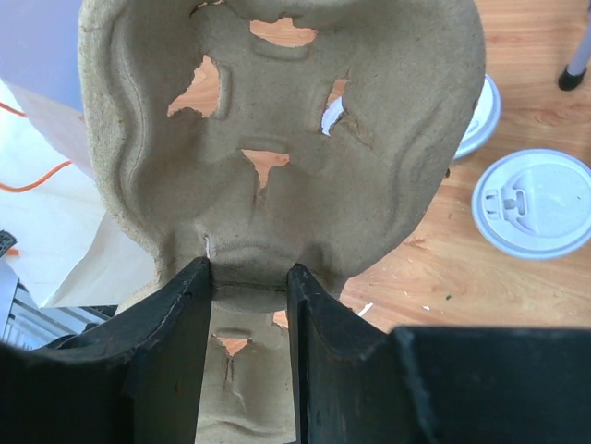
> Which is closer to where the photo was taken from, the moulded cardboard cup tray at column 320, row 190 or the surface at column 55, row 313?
I'd say the moulded cardboard cup tray at column 320, row 190.
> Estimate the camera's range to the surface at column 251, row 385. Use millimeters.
Somewhere near 192mm.
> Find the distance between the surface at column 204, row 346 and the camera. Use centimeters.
I'd say 13.4cm.
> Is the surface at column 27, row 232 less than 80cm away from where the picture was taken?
Yep.
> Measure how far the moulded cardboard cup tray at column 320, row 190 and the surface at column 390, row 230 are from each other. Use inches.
It's about 1.3in.
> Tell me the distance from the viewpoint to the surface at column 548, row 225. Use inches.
Somewhere near 12.7in.
